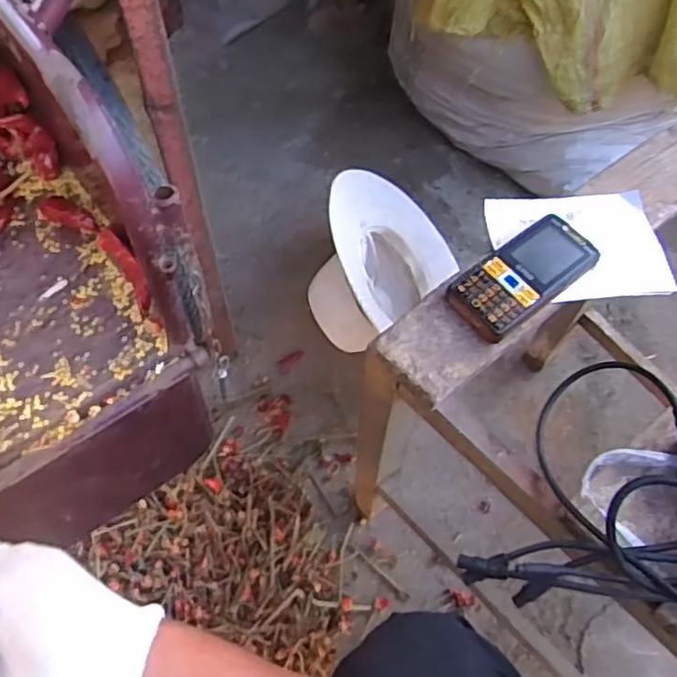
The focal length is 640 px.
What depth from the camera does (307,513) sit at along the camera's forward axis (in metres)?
0.83

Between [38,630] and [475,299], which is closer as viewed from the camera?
[38,630]

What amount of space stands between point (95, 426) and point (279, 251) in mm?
639

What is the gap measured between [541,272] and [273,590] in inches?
19.44

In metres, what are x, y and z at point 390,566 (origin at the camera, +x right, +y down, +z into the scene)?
(0.067, 0.290, 0.832)

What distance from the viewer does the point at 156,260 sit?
430 millimetres

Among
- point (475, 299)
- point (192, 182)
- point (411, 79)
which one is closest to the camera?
point (475, 299)

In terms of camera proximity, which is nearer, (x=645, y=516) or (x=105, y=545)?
(x=645, y=516)

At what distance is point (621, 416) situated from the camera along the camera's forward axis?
939 millimetres

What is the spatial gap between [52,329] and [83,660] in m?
0.32

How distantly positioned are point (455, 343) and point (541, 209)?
0.509 ft

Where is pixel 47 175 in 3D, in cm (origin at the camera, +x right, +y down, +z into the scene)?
(-27.1, -15.3, 59.9)

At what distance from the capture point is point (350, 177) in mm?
861

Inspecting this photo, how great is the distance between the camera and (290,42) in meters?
1.29

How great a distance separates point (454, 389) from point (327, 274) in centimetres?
46.3

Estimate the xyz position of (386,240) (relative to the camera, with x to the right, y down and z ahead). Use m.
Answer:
(0.073, -0.148, 0.959)

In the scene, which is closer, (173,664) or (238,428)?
(173,664)

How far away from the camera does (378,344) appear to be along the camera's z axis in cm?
48.9

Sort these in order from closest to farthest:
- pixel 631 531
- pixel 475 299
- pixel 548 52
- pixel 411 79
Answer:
1. pixel 631 531
2. pixel 475 299
3. pixel 548 52
4. pixel 411 79

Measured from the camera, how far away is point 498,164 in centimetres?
113.0

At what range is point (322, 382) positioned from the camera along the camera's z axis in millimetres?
950

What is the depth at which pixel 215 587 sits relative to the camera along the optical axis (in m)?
0.75

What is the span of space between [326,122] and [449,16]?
17.41 inches
